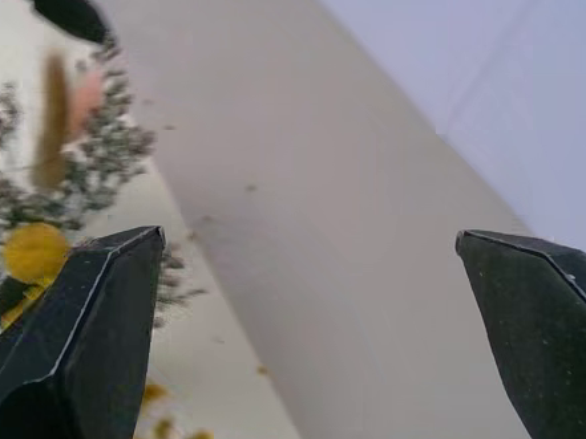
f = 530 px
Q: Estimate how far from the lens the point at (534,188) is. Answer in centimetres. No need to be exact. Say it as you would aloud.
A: sixty-five centimetres
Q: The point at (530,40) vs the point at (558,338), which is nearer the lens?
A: the point at (558,338)
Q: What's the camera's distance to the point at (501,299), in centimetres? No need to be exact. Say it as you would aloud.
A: nine centimetres
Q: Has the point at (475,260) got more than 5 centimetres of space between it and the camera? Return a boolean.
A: true
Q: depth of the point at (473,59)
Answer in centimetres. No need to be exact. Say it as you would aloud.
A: sixty-eight centimetres
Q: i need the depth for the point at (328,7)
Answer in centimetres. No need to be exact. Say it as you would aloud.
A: eighty-seven centimetres
